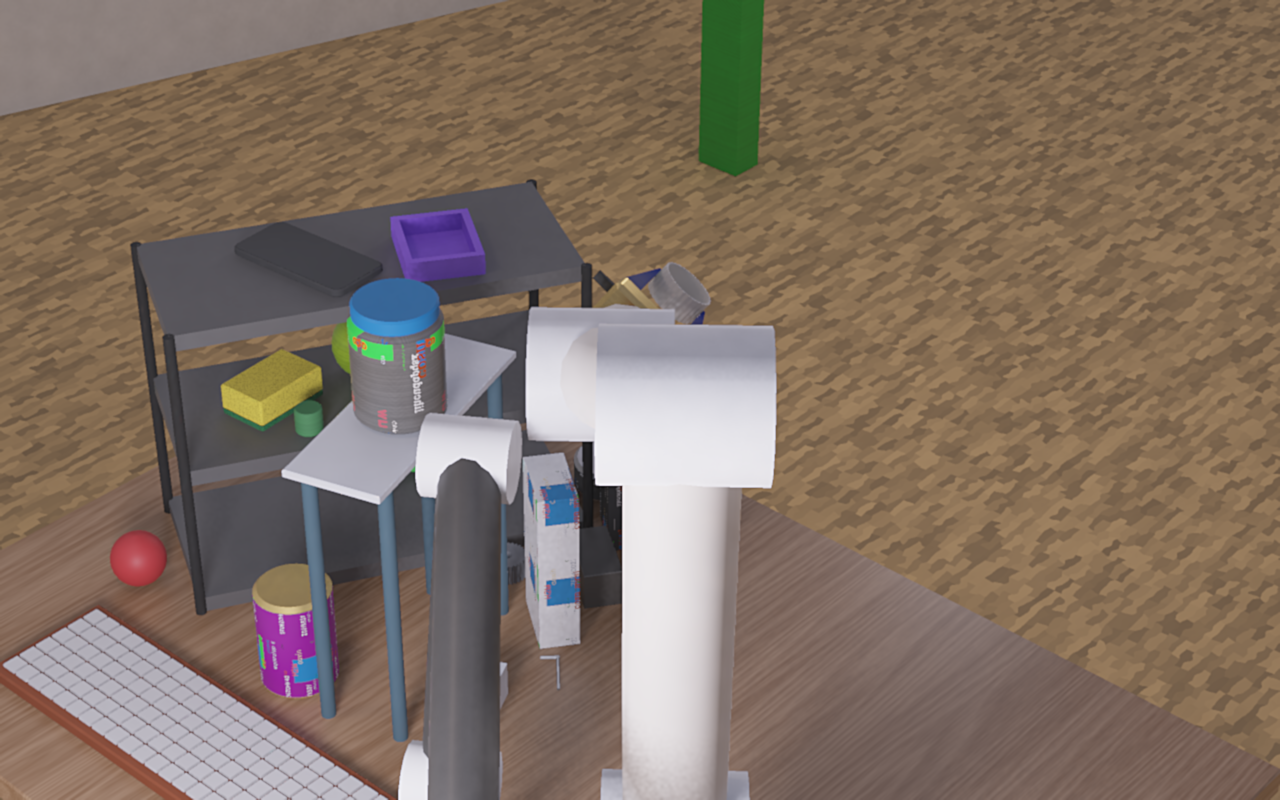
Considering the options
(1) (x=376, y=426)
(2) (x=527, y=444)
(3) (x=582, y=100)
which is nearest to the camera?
(1) (x=376, y=426)

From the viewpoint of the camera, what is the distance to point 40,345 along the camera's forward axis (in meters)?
4.064

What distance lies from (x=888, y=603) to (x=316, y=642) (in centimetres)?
58.0

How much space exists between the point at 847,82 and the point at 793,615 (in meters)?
2.763

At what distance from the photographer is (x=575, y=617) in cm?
228.4

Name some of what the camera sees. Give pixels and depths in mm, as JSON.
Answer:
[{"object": "ball", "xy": [138, 558], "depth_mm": 2339}, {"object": "box", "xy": [551, 549], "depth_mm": 2233}]

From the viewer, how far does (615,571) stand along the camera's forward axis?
2333mm

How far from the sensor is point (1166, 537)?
3.629m

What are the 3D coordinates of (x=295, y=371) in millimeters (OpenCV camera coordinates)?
(-341, -28, 2334)

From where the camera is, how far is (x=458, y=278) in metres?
2.254

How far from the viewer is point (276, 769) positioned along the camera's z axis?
6.976 feet

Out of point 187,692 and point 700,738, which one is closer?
point 700,738

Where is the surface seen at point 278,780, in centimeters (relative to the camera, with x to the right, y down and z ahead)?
(-32.4, 34.1, 211.4)

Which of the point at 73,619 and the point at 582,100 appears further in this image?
the point at 582,100

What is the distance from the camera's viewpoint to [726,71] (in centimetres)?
448.7

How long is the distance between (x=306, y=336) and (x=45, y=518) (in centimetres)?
63.4

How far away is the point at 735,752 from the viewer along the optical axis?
7.136 feet

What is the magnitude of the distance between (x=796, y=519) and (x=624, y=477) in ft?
7.033
